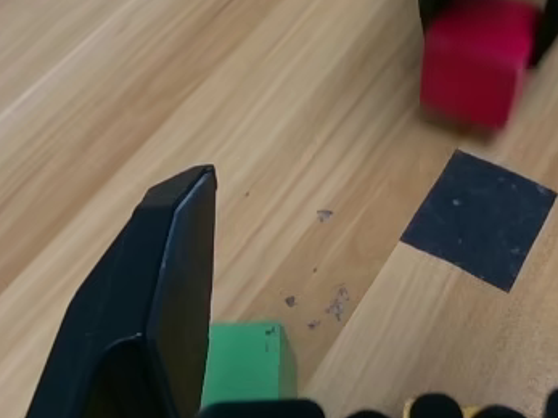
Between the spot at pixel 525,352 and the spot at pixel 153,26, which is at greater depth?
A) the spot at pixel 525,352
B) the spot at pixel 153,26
B
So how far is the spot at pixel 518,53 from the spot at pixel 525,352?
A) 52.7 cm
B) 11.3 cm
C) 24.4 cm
B
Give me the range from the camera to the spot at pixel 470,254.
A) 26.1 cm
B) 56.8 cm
A
